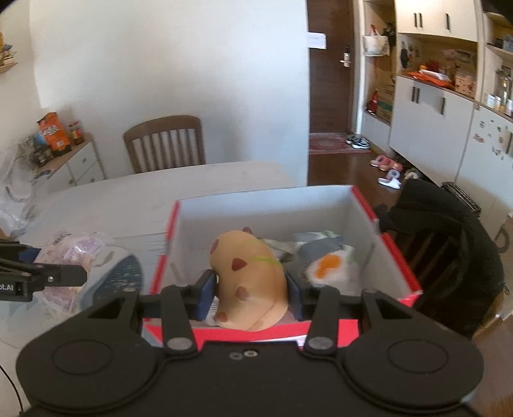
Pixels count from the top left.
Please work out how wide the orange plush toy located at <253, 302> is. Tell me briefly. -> About 3.6 cm across.
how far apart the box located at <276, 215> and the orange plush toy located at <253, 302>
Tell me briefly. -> Roughly 27.3 cm in a straight line.
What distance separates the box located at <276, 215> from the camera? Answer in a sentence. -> It's 37.9 cm away.
